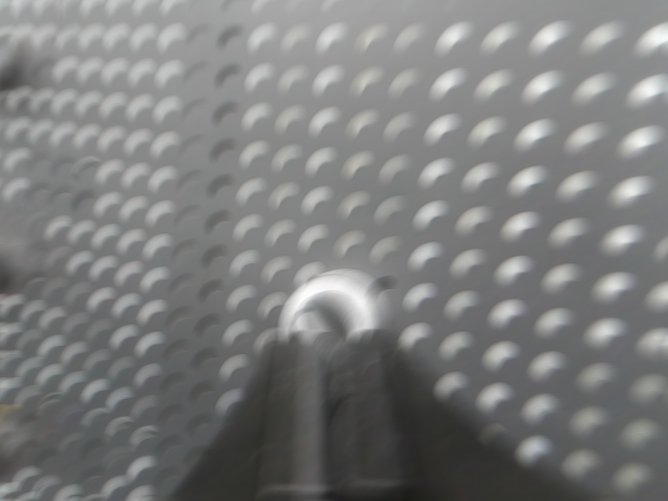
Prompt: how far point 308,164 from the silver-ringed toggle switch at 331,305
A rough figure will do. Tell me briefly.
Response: Approximately 6 cm.

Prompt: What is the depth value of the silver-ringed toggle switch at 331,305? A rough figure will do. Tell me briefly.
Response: 19 cm from the camera.

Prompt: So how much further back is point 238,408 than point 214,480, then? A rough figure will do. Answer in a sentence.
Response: My estimate is 2 cm.

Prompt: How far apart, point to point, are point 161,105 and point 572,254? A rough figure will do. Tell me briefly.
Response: Just about 18 cm.

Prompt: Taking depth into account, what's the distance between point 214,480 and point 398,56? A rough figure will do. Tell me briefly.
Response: Close to 17 cm.

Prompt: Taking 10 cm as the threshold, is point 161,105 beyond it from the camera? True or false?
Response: True

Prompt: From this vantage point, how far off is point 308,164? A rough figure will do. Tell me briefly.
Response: Looks like 21 cm.

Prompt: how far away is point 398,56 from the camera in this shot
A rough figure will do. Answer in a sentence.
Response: I'd say 20 cm.

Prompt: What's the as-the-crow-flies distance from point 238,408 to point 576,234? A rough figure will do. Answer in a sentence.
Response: I get 14 cm.

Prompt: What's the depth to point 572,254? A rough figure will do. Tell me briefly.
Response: Depth: 18 cm.

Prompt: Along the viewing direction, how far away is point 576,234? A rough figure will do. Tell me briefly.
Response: Maybe 18 cm.

